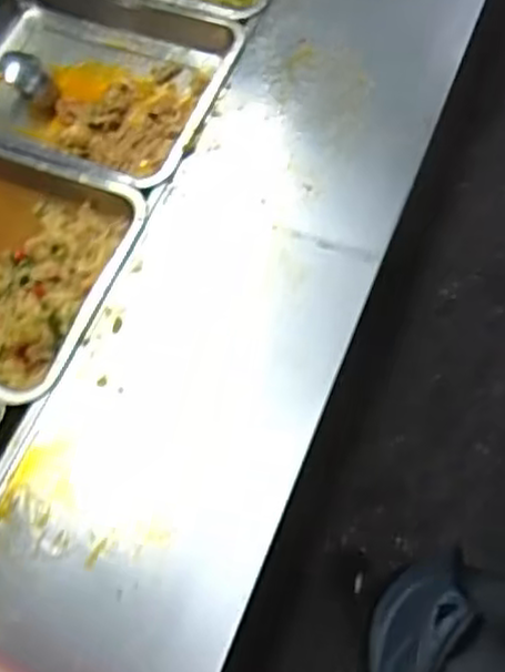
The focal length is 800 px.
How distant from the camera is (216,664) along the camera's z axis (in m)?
0.68

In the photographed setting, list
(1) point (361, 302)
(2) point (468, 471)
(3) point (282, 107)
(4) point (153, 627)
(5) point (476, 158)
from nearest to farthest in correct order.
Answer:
1. (4) point (153, 627)
2. (1) point (361, 302)
3. (3) point (282, 107)
4. (2) point (468, 471)
5. (5) point (476, 158)

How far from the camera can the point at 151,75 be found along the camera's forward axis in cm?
95.4

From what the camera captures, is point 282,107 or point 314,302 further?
point 282,107

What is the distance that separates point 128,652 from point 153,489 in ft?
0.44

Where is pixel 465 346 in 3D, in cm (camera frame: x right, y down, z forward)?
(40.6, 1.9, 152.1)

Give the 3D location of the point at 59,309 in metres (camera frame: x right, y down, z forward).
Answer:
(-0.195, -0.027, 0.815)

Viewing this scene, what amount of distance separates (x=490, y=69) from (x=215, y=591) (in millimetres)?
1386

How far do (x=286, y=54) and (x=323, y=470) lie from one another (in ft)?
2.66

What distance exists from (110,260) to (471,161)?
1078mm

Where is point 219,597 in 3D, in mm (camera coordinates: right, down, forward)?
(-28, 222, 709)

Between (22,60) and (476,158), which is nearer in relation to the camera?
(22,60)

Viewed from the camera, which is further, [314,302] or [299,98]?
[299,98]

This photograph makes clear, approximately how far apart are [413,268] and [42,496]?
1018 millimetres

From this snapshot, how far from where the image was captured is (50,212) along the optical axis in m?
0.88

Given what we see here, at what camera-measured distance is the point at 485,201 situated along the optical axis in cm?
162.0

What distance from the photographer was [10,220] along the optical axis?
92.0cm

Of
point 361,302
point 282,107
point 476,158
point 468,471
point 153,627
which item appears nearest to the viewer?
point 153,627

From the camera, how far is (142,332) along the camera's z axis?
789 mm

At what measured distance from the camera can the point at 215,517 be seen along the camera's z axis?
2.418 ft

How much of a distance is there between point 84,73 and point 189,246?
317 millimetres

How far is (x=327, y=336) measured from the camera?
780 millimetres

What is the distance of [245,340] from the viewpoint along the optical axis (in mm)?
786
